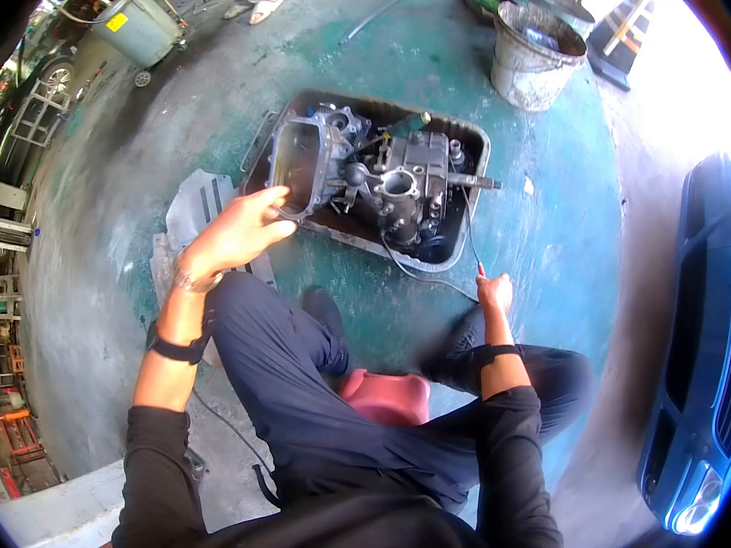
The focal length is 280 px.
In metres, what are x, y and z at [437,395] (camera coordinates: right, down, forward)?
(0.207, 0.342, 0.725)

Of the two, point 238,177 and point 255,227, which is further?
point 238,177

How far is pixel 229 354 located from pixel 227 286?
0.333ft

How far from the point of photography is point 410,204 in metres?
0.576

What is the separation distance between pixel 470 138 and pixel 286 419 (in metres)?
0.780

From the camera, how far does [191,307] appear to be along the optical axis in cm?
25.9

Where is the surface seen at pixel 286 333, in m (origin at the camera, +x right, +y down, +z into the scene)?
(-0.125, 0.095, 0.429)

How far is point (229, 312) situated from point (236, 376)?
10.1 cm

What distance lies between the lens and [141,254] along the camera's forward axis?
0.894 metres

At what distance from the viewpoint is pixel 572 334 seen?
0.667 meters

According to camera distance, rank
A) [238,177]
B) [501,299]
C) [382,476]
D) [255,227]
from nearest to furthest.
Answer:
[255,227] → [382,476] → [501,299] → [238,177]

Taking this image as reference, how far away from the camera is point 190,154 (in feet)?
2.950

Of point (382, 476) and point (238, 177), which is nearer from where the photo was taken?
point (382, 476)

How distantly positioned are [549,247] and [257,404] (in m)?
0.833

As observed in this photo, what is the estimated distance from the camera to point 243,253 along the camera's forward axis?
11.02 inches

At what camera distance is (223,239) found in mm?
264

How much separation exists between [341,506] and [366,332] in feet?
1.759

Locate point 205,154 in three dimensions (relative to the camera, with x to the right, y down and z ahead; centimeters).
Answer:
(-61.0, -46.9, 88.7)

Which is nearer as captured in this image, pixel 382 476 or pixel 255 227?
pixel 255 227

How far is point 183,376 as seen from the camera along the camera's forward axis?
259 millimetres

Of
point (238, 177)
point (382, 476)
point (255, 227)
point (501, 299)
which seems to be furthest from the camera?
point (238, 177)

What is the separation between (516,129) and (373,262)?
650mm

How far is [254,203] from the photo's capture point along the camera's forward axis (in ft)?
0.955
